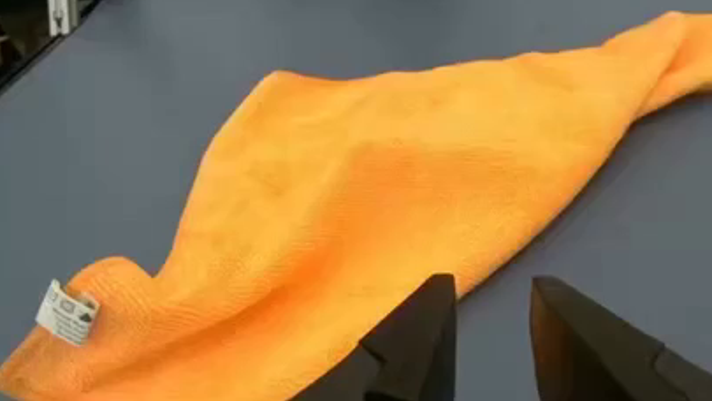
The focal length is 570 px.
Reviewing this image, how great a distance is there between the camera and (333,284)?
269 mm

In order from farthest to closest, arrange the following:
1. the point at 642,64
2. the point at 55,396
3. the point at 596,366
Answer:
the point at 642,64, the point at 55,396, the point at 596,366

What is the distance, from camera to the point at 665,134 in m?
0.31

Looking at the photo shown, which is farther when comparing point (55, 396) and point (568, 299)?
point (55, 396)

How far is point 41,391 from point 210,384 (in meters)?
0.07

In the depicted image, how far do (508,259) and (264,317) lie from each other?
0.12m

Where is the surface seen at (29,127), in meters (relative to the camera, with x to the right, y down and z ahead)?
(-0.237, -0.053, 0.451)

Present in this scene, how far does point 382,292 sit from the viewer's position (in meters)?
0.26

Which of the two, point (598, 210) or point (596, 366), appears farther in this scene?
point (598, 210)

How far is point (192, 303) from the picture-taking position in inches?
10.12

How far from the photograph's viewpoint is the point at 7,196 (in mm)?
376

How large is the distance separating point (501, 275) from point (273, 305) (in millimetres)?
105

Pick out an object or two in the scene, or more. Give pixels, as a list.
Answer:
- small white label [67,312]

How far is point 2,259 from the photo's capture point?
0.33 metres

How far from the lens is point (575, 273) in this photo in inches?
9.76

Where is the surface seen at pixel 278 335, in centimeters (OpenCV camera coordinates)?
(-3.2, 5.8, 25.2)

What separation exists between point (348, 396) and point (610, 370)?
3.2 centimetres

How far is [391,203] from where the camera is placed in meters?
0.29
